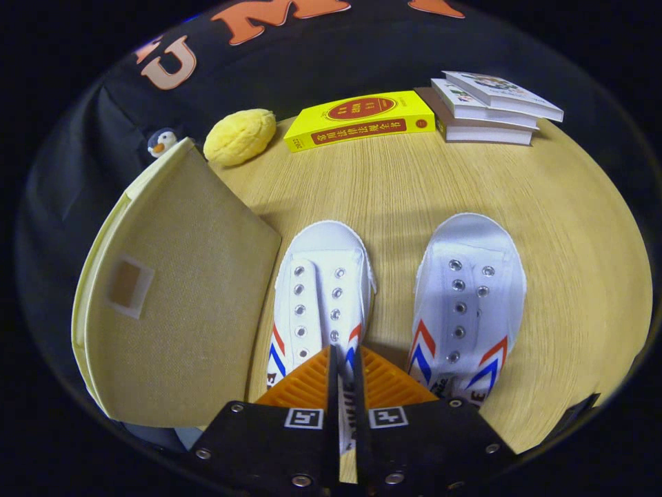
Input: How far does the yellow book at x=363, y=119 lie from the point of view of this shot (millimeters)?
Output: about 263 millimeters
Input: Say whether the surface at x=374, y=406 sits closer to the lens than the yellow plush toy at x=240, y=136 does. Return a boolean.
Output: true
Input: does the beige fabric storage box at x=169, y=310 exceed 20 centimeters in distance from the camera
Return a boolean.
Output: false
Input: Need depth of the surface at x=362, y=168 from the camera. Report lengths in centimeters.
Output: about 25.2 centimeters
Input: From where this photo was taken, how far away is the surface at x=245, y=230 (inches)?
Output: about 7.2 inches
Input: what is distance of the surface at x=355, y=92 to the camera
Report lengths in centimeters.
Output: about 44.0 centimeters
